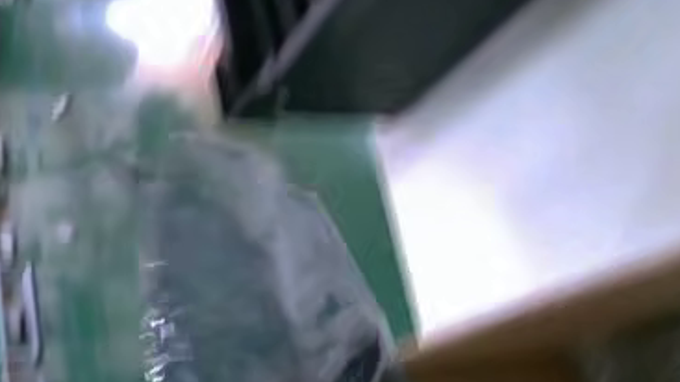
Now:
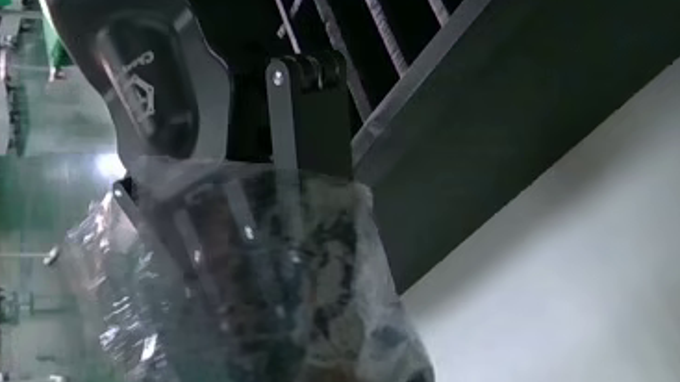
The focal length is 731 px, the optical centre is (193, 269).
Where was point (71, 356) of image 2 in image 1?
[78, 214]
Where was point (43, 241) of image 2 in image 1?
[52, 94]
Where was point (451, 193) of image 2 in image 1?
out of view
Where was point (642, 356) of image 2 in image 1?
out of view
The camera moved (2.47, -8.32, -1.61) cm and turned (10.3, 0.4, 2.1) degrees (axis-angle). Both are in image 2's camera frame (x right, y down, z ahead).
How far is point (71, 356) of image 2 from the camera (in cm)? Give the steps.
Same point in image 1: (78, 214)
Lens distortion: small
Without the rotation = (78, 214) rotated by (-10.3, -0.4, -2.1) degrees = (73, 350)
Parallax in y = 350 - 356 = -6 px, too small to triangulate
Estimated depth ≈ 518.6 cm
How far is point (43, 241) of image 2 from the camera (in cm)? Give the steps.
Same point in image 1: (52, 94)
Lens distortion: small
Without the rotation = (52, 94) rotated by (-10.3, -0.4, -2.1) degrees = (47, 234)
Parallax in y = 234 - 241 = -7 px, too small to triangulate
Estimated depth ≈ 580.7 cm
